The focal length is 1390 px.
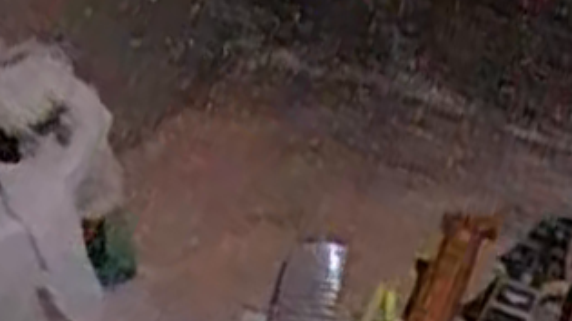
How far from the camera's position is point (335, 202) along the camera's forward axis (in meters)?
1.59

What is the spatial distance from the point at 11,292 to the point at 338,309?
1.210 feet

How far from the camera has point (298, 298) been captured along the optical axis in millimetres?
1512

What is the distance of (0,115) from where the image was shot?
4.287 feet

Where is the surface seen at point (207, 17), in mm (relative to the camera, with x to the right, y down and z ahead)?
(-97, -178, 1744)

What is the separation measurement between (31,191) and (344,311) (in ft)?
1.22

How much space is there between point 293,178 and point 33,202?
0.42 metres

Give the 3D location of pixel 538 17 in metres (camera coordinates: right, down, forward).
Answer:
(0.295, -0.167, 1.621)

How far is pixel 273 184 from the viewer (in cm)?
162.7

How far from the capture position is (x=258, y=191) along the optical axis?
1.65 m

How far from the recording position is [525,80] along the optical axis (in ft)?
5.65

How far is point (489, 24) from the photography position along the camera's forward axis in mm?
1739

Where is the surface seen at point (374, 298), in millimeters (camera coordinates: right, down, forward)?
(93, 144, 1437)

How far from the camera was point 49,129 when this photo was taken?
1298 mm

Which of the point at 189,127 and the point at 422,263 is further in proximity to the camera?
the point at 189,127

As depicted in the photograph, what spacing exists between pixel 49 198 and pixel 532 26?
666 mm

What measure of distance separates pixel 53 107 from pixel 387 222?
40.6cm

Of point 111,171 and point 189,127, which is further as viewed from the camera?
point 189,127

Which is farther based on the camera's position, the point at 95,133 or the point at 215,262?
the point at 215,262

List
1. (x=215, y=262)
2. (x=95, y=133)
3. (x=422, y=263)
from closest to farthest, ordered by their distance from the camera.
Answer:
1. (x=95, y=133)
2. (x=422, y=263)
3. (x=215, y=262)

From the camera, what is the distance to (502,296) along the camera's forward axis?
1337 millimetres

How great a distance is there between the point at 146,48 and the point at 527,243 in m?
0.55

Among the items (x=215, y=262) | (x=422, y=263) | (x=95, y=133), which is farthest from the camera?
(x=215, y=262)
